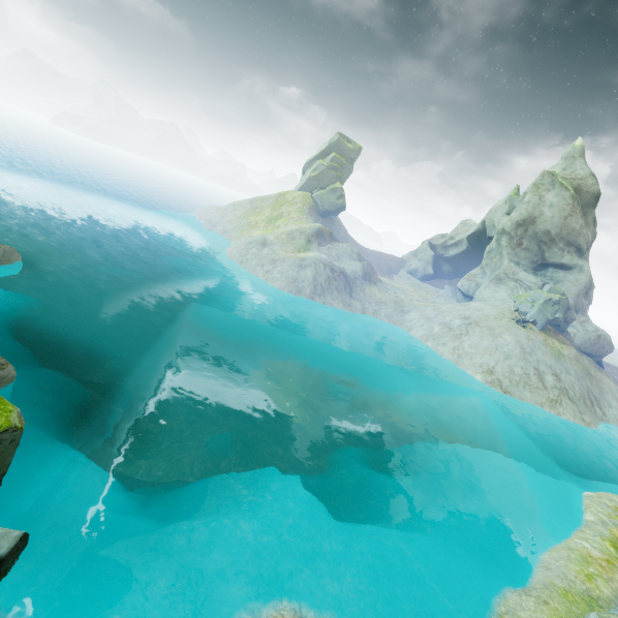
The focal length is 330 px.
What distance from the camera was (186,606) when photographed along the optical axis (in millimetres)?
8895

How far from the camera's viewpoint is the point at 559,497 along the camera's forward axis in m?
21.3

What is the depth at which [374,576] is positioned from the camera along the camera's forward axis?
11578 millimetres

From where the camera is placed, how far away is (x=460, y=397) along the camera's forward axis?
33.6m

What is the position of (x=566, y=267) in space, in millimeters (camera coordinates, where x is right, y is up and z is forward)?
(37300, 6114, 48406)

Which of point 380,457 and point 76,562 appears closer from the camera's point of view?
point 76,562

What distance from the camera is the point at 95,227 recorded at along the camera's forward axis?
55.8 m

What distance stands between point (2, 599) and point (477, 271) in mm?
59103

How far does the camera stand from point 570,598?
12822mm

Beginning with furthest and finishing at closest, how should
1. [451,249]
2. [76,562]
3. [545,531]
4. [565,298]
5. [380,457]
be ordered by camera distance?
[451,249] → [565,298] → [380,457] → [545,531] → [76,562]

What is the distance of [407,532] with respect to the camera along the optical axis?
13.9 m

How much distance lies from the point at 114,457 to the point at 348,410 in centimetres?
1775

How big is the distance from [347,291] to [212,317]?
1850cm

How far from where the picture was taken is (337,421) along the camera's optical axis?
28046 millimetres

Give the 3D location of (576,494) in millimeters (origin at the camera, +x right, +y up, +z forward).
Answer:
(16901, -11727, 21510)

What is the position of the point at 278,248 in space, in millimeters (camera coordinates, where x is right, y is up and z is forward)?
(-4255, 8393, 45443)

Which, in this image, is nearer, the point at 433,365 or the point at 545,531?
the point at 545,531

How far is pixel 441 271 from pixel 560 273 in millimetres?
21766

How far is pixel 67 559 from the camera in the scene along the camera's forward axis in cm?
936

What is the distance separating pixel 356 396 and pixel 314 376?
432 centimetres

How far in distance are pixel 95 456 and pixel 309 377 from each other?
1882 centimetres

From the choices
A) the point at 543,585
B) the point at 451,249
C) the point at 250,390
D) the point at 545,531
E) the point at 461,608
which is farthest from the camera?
the point at 451,249

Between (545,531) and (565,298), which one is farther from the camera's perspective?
(565,298)
